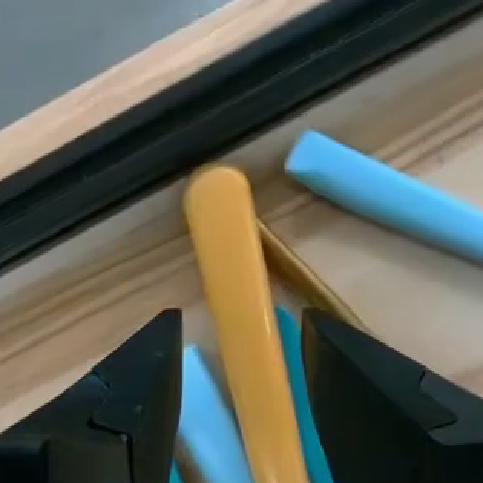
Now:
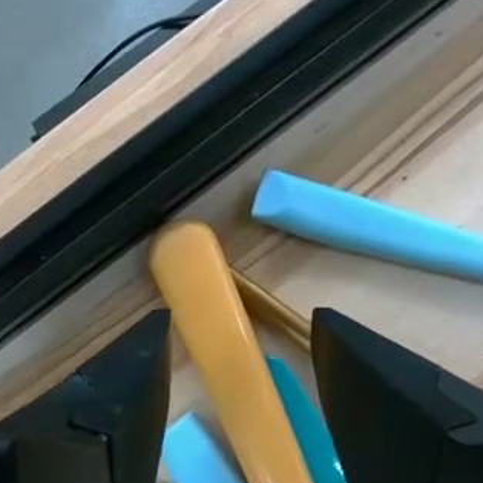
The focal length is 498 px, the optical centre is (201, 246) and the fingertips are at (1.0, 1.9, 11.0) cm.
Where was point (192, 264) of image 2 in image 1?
[221, 205]
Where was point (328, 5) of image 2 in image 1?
out of view
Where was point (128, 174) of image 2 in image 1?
[175, 109]
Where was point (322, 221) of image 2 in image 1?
[350, 189]
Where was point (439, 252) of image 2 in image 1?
[463, 237]
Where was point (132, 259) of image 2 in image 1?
[169, 195]
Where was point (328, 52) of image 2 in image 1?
[386, 23]
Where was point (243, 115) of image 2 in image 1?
[292, 70]
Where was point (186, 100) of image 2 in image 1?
[240, 51]
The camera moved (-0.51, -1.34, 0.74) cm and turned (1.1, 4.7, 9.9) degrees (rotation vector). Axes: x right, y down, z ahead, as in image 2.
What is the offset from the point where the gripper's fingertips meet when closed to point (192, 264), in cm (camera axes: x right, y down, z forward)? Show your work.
Same point in image 1: (221, 205)
Lens distortion: small
With the camera's turn undone = (221, 205) rotated by (-1.1, -4.7, -9.9) degrees = (174, 215)
Shift in y = 215 - 264 = -49 px
Pixels from centre = 215 - 246 = -31 px
Depth = (focal length * move down - pixels from centre * move ahead) / shift = (498 * (-1.34) - (-31) * 0.74) / (-49) = (-667.32 - (-22.94)) / (-49) = -644.38 / (-49) = 13.2 cm
Right of the camera = (x - centre x) * depth / focal length = (192 - 201) * 13.2 / 498 = -0.2 cm
Down from the camera = (y - centre y) * depth / focal length = (264 - 246) * 13.2 / 498 = 0.5 cm
Offset = (right, down, depth) - fingertips = (-0.2, 0.5, 13.2) - (1.0, 1.9, 11.0) = (-1.2, -1.4, 2.2) cm
Is that point where the fingertips would close? no
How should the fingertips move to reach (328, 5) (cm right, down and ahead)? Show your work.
Same point in image 1: out of view, so can't triangulate
Estimated depth: about 12.8 cm
Right of the camera = (x - centre x) * depth / focal length = (328 - 201) * 12.8 / 498 = 3.3 cm
Down from the camera = (y - centre y) * depth / focal length = (5 - 246) * 12.8 / 498 = -6.2 cm
Offset = (right, down, depth) - fingertips = (3.3, -6.2, 12.8) - (1.0, 1.9, 11.0) = (2.3, -8.1, 1.8) cm
Is that point where the fingertips would close? no
